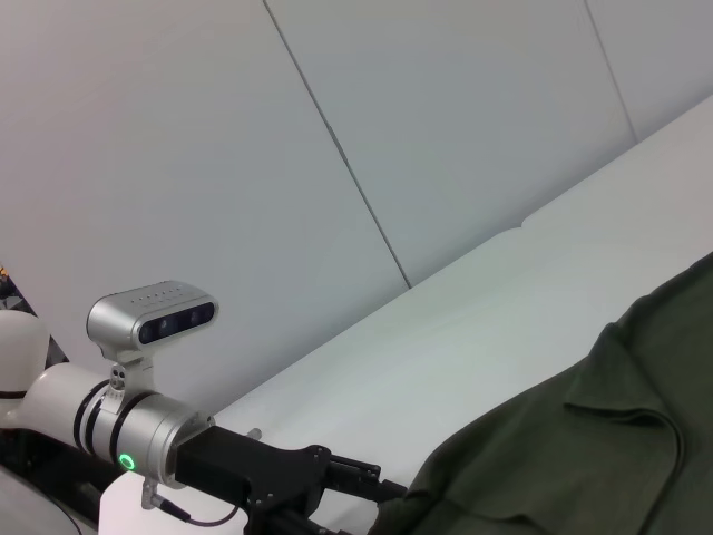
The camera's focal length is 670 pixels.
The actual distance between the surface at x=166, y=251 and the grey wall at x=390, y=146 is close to 0.30 m.
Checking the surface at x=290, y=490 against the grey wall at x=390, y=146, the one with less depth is the surface at x=290, y=490.
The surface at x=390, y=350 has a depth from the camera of 0.73 m.
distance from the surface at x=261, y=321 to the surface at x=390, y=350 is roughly 0.19 m
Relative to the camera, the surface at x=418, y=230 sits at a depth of 0.88 m.
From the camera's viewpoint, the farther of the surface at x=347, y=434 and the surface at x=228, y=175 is the surface at x=228, y=175.
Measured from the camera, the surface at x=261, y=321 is 0.84 m away.
